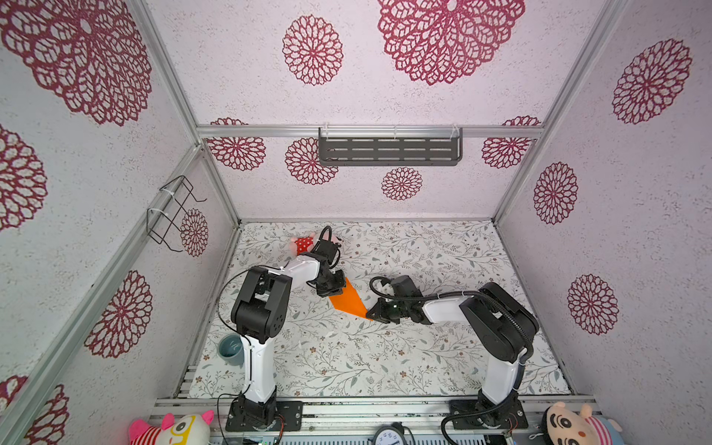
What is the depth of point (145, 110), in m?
0.74
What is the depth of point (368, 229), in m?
1.21
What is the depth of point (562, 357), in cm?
90.2
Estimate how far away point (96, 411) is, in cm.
60.2
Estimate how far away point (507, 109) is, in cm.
91.2
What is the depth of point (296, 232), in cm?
119.7
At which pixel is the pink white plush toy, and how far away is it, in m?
(188, 429), 0.674 m
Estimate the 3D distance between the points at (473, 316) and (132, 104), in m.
0.94
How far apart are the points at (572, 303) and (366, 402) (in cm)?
70.6
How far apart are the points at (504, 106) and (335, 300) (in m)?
0.86
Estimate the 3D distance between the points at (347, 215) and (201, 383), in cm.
82.4
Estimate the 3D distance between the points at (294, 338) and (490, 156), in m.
0.97
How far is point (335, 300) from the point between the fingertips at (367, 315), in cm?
12.5
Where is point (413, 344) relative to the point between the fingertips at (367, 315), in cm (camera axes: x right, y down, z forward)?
14.5, 8.0, -5.8
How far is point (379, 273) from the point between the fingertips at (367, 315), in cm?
18.7
